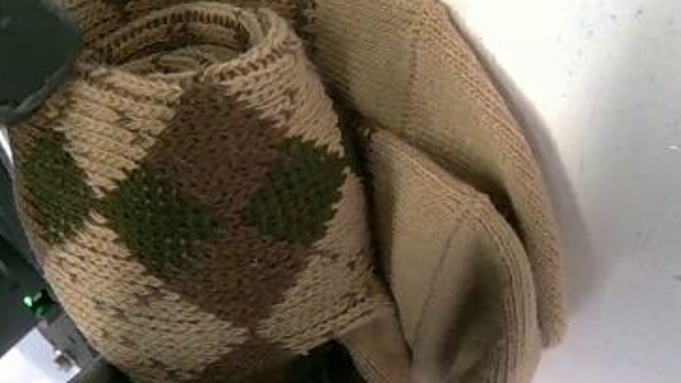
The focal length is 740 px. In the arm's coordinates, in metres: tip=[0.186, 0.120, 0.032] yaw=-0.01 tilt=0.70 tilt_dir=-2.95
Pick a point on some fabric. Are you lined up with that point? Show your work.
Fabric: at (276, 164)
Where the gripper would land, going straight down: (301, 259)
Offset right in the image ≈ 0.010 m (as if seen from straight overhead; perspective puts the point's pixel left of the landing spot)
Offset up in the image ≈ 0.062 m
Image right, in the arm's axes = (cos(yaw), sin(yaw)) = (cos(-0.01), sin(-0.01)) = (1.000, -0.010)
Image up, in the arm's axes = (-sin(yaw), cos(yaw)) = (0.010, 1.000)
Move = offset right × image right + offset up × image up = 0.010 × (1.000, -0.010) + 0.062 × (0.010, 1.000) = (0.011, 0.062) m
Target = tip + move = (0.186, 0.120) + (0.011, 0.062) = (0.197, 0.182) m
Length of the move = √(0.011² + 0.062²) = 0.063 m
Lined up (within 0.02 m)? 0.063 ≥ 0.02, so no
